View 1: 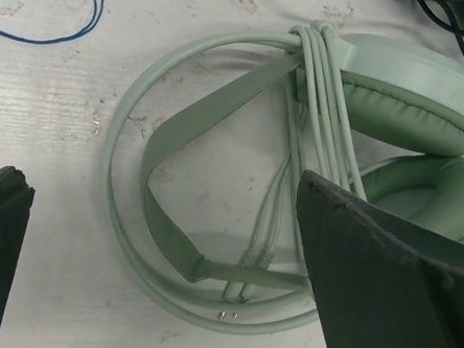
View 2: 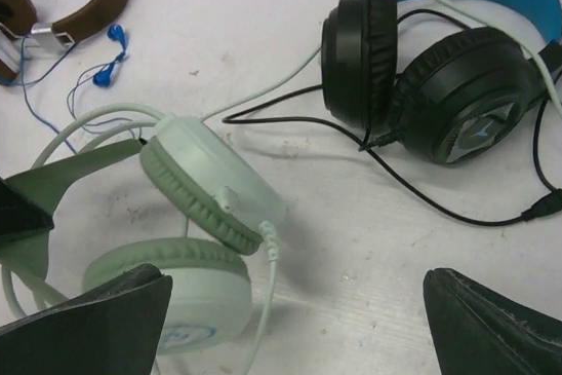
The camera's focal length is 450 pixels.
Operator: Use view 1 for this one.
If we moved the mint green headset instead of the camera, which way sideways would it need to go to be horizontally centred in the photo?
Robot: left
